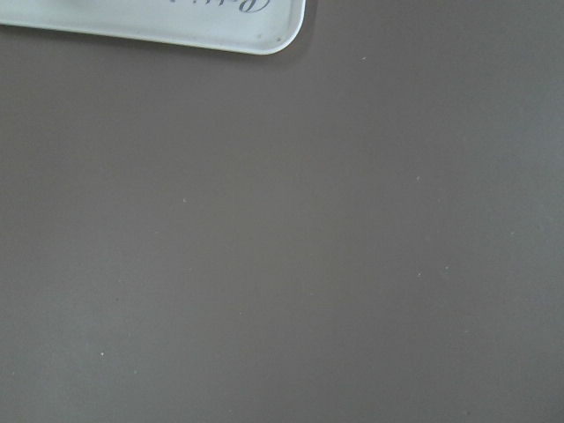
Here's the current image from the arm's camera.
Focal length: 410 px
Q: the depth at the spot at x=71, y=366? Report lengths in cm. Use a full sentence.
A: The spot at x=71, y=366 lies at roughly 40.0 centimeters from the camera.
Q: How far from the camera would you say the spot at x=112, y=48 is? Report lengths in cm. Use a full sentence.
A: In this image, the depth of the spot at x=112, y=48 is roughly 35.0 centimeters.
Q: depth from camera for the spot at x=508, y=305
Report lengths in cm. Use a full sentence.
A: The range from the camera to the spot at x=508, y=305 is 36.0 centimeters.
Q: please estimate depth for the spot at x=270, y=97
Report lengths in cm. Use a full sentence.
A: From the viewpoint of this photo, the spot at x=270, y=97 is 34.7 centimeters away.
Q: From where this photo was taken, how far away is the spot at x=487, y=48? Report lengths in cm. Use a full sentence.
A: The camera sees the spot at x=487, y=48 at a depth of 32.8 centimeters.
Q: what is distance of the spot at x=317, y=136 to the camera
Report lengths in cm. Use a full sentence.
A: The spot at x=317, y=136 lies at roughly 35.0 centimeters from the camera.
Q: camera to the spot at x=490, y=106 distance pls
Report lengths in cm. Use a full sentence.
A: Judging by eye, the spot at x=490, y=106 is 33.5 centimeters from the camera.
